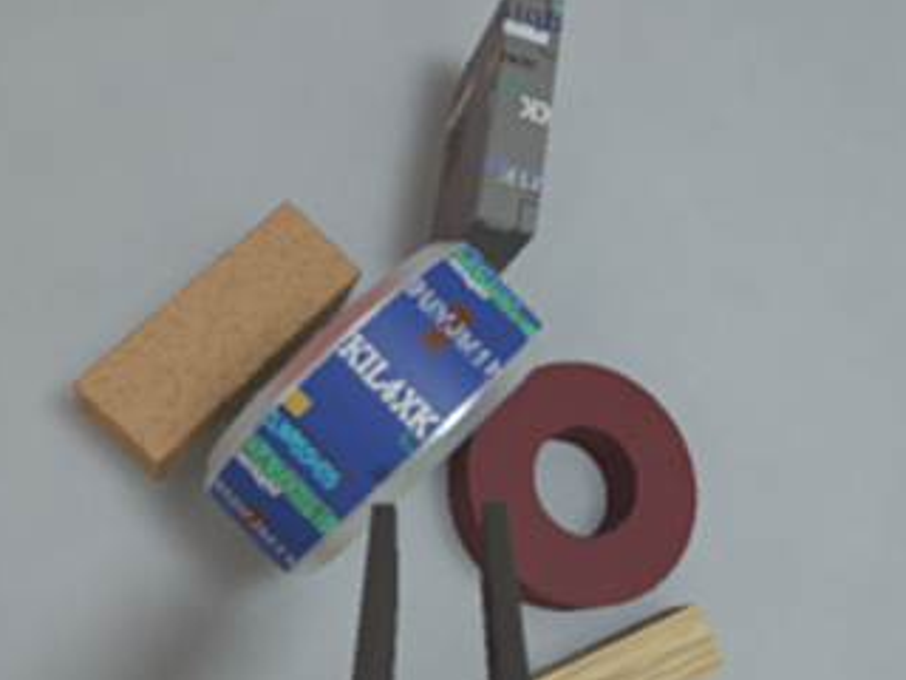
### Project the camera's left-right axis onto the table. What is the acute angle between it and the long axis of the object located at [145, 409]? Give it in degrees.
About 50°

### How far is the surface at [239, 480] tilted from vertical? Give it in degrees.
About 21°

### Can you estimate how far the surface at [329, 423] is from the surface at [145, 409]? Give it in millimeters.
About 65 mm

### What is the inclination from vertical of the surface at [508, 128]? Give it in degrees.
About 89°

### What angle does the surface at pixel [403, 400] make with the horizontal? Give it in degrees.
About 15°

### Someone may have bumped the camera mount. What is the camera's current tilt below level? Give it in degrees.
About 62°

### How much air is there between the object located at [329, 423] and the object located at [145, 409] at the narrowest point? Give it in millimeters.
About 10 mm

